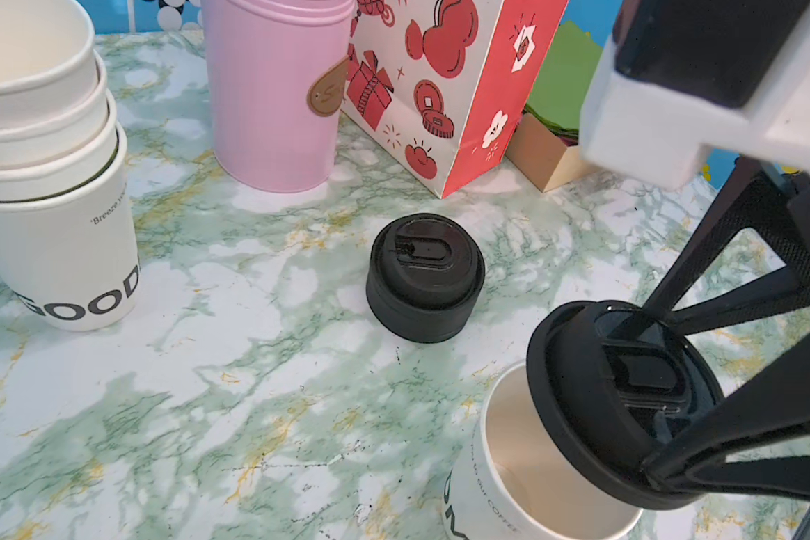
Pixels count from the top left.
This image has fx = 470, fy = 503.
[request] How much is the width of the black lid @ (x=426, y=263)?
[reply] About 3.3 inches
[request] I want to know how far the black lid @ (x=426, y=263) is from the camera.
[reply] About 13.5 inches
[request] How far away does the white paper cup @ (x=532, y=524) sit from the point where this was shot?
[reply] About 7.8 inches
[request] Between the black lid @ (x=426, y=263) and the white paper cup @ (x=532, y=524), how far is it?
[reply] About 7.7 inches
